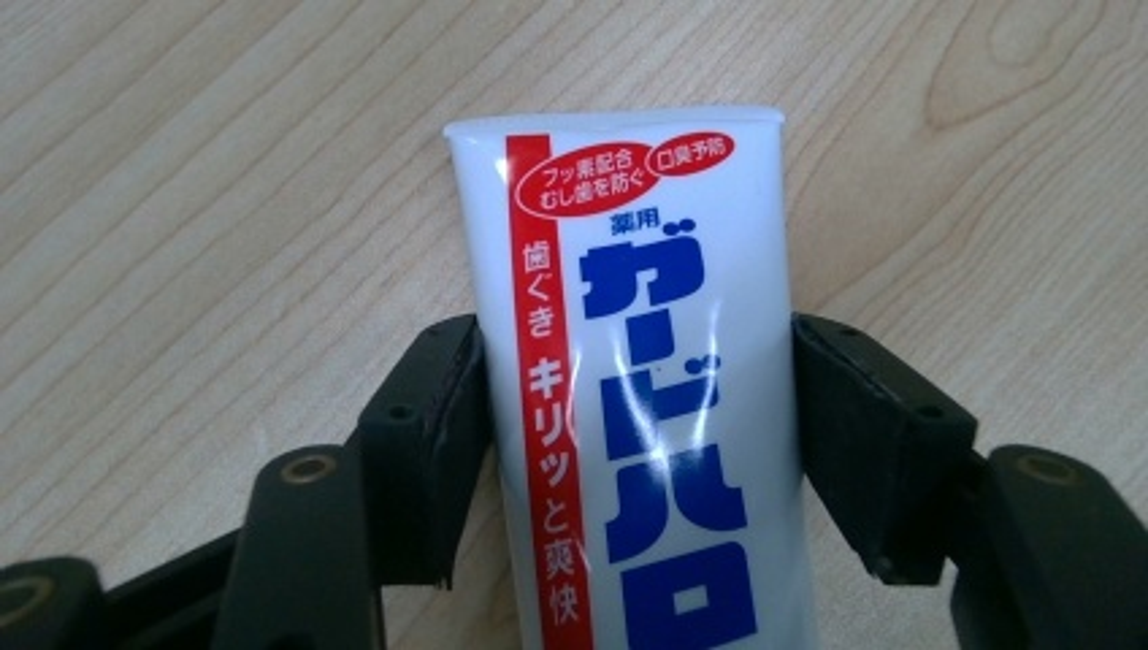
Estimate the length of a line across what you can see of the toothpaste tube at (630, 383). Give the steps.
True span ≈ 4.1 cm
Endpoints: (494, 392), (791, 374)
Apparent span = √((791 - 494)² + (392 - 374)²) = 298 px
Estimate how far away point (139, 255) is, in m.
0.109
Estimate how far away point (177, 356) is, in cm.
10.8
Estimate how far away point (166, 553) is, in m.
0.105
